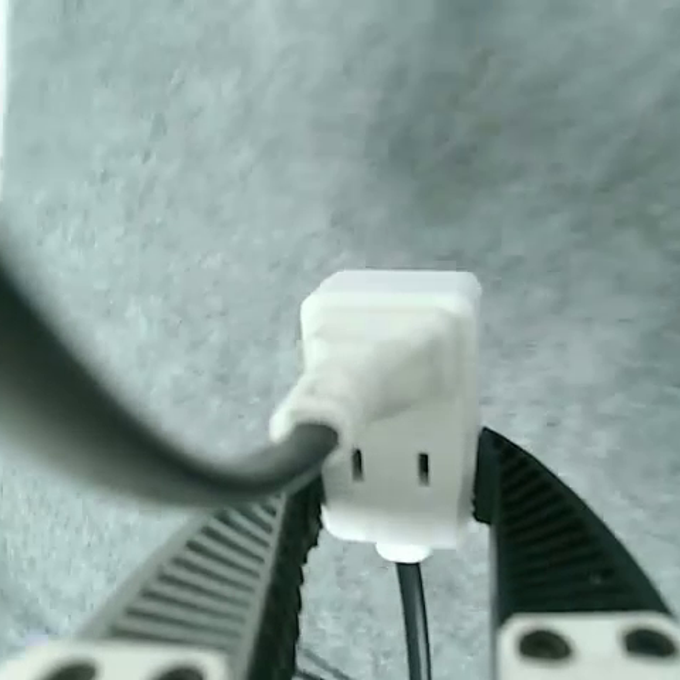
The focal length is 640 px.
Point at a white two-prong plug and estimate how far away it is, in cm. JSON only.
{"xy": [387, 336], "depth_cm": 10.0}
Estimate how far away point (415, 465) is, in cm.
10.8
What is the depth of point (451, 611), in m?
0.262
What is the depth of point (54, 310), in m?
0.341
